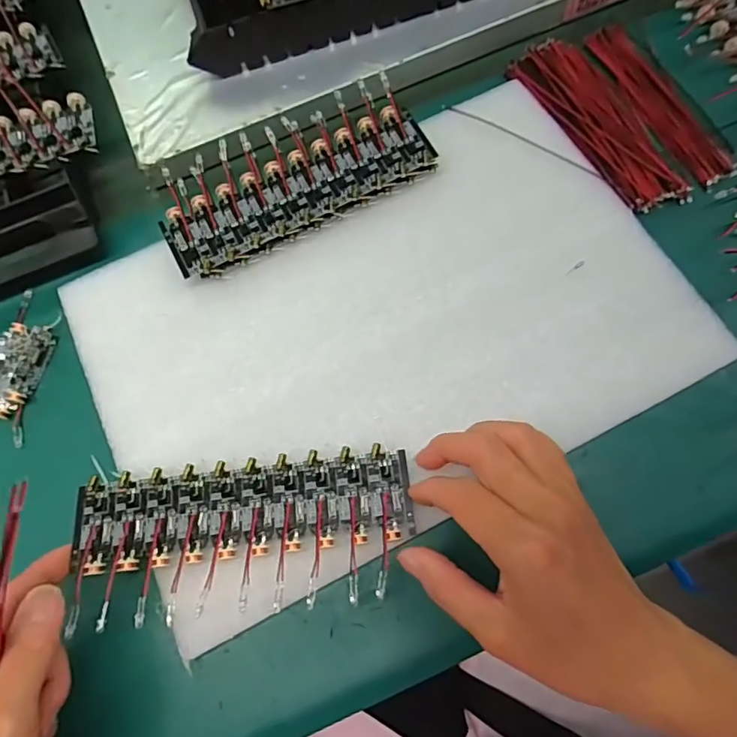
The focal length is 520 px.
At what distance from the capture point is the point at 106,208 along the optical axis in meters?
0.338

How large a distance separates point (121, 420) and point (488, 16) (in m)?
0.347

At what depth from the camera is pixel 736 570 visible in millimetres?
863

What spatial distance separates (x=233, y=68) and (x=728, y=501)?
0.386 meters

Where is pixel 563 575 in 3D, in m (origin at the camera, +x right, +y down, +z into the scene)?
(0.069, 0.074, 0.184)

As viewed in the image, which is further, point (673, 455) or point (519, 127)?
point (519, 127)

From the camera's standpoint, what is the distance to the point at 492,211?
1.006 feet

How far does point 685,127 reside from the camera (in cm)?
32.4

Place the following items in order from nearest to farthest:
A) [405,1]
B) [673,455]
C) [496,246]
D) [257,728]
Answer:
[257,728] → [673,455] → [496,246] → [405,1]

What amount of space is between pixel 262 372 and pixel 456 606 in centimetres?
15.1

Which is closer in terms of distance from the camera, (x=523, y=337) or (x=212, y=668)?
(x=212, y=668)

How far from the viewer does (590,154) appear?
1.037ft

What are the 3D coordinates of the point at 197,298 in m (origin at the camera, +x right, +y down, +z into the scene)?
(-0.097, -0.040, 0.294)

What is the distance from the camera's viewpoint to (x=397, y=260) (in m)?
0.296

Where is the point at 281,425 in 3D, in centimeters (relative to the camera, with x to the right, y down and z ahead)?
(-4.5, 3.0, 26.8)

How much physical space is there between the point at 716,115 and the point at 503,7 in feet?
0.509

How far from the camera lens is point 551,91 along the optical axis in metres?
0.337

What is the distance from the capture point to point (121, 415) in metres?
0.274

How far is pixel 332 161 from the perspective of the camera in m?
0.310

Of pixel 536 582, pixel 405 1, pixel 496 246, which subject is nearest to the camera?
pixel 536 582

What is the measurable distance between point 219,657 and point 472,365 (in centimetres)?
18.9

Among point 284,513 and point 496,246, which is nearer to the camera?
point 284,513

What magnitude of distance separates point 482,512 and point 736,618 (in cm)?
98.8
